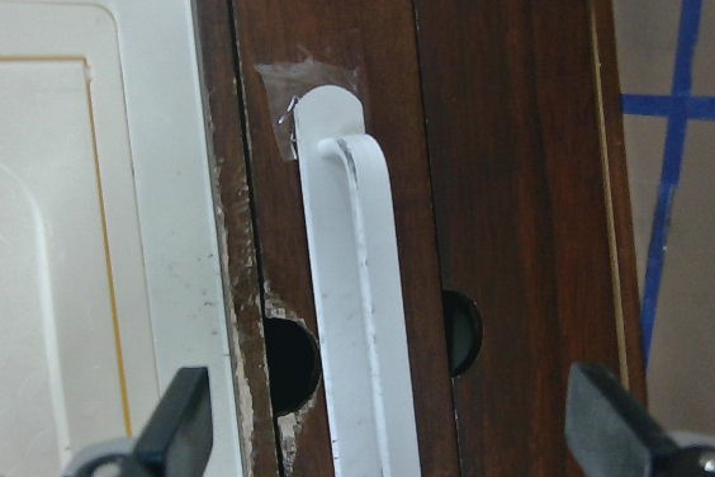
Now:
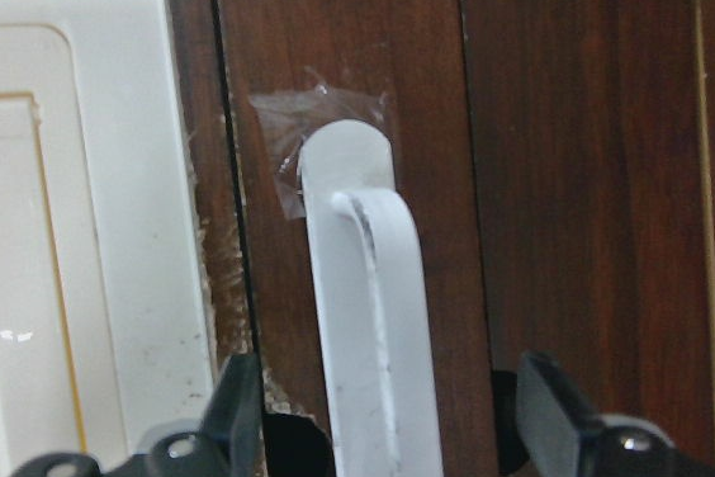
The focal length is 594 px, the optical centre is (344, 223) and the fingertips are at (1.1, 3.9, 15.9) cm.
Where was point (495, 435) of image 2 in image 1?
[445, 342]
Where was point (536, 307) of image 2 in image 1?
[475, 241]
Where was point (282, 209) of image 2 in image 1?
[279, 153]
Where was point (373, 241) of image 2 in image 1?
[354, 167]
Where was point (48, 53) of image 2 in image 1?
[99, 27]
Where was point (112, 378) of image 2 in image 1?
[142, 286]
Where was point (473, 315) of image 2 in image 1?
[427, 244]
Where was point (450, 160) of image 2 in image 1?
[407, 121]
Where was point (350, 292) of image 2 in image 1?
[333, 217]
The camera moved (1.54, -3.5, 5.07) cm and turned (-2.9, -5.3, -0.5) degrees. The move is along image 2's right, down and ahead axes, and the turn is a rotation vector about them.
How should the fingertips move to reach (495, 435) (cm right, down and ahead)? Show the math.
Match in image 1: (445, 342)
Lens distortion: small
Without the rotation = (445, 342) rotated by (2.9, 5.3, 0.5) degrees = (501, 314)
Disparity in y = 314 - 435 = -121 px
Pixels from centre = 314 - 223 = 91 px
Depth = (focal length * move down - pixels from centre * move ahead) / disparity = (594 * (-3.5) - 91 * 5.07) / (-121) = (-2079 - 461.37) / (-121) = -2540.37 / (-121) = 21.0 cm
Right of the camera = (x - centre x) * depth / focal length = (495 - 344) * 21.0 / 594 = 5.3 cm
Down from the camera = (y - centre y) * depth / focal length = (435 - 223) * 21.0 / 594 = 7.5 cm
From the fingertips = (right, down, depth) - fingertips = (5.3, 7.5, 21.0) - (1.1, 3.9, 15.9) = (4.2, 3.6, 5.1) cm
Between the fingers? no
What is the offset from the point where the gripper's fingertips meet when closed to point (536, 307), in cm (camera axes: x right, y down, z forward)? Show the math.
Match in image 1: (475, 241)
Lens distortion: small
Without the rotation = (475, 241) rotated by (2.9, 5.3, 0.5) degrees = (534, 212)
Disparity in y = 212 - 307 = -95 px
Pixels from centre = 212 - 223 = -11 px
Depth = (focal length * move down - pixels from centre * move ahead) / disparity = (594 * (-3.5) - (-11) * 5.07) / (-95) = (-2079 - (-55.77)) / (-95) = -2023.23 / (-95) = 21.3 cm
Right of the camera = (x - centre x) * depth / focal length = (536 - 344) * 21.3 / 594 = 6.9 cm
Down from the camera = (y - centre y) * depth / focal length = (307 - 223) * 21.3 / 594 = 3.0 cm
From the fingertips = (right, down, depth) - fingertips = (6.9, 3.0, 21.3) - (1.1, 3.9, 15.9) = (5.8, -0.9, 5.4) cm
Between the fingers? no
